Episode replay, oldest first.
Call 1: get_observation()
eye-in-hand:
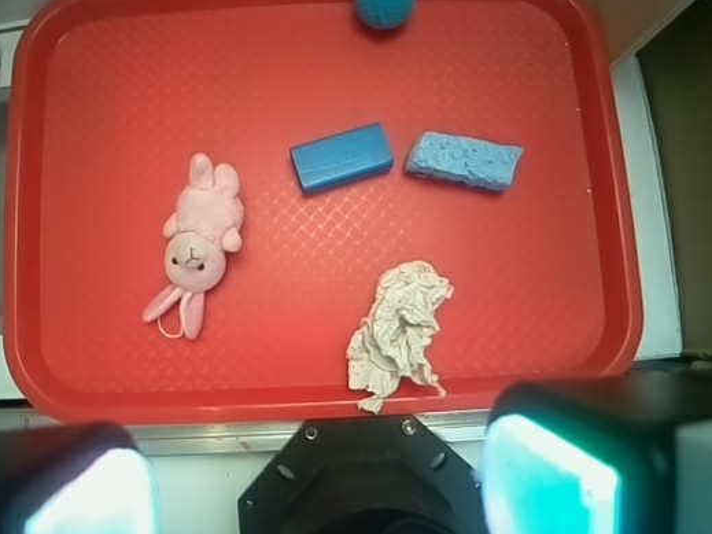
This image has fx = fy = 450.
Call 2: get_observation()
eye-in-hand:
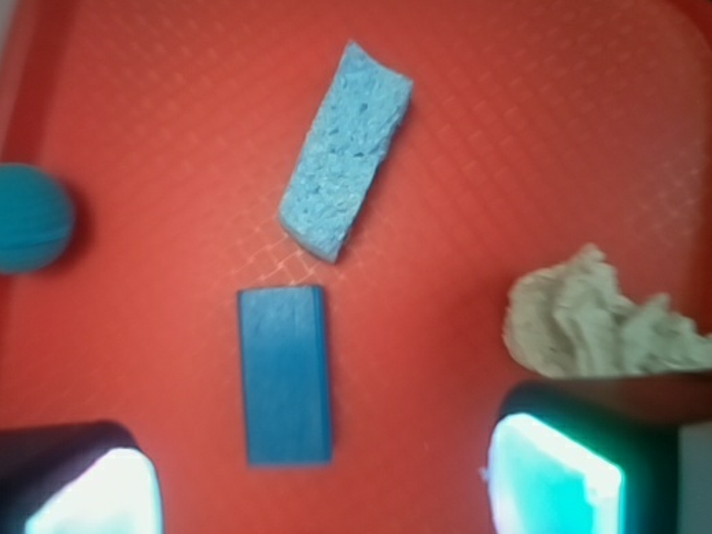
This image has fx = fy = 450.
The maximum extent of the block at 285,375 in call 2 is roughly 6.3 cm.
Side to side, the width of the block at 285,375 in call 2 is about 3.1 cm.
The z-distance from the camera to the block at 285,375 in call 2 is 16.0 cm.
